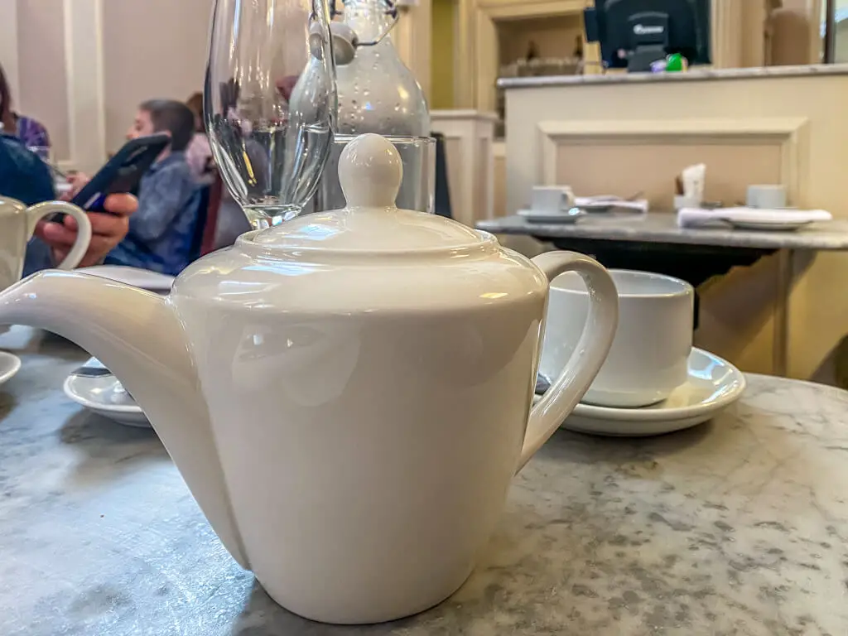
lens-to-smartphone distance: 104.1 cm
